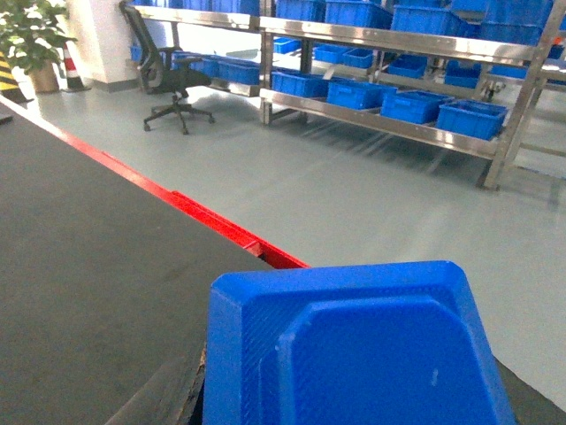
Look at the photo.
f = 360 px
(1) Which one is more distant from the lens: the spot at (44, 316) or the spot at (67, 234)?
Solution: the spot at (67, 234)
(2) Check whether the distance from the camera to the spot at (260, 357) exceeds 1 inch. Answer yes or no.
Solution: yes
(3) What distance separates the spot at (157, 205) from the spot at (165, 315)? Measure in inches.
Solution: 10.5 inches
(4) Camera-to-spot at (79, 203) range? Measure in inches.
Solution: 24.7 inches
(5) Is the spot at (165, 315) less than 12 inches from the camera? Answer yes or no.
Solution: no
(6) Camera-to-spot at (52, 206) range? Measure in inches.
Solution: 24.3 inches
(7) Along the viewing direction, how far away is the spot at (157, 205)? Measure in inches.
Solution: 24.8 inches
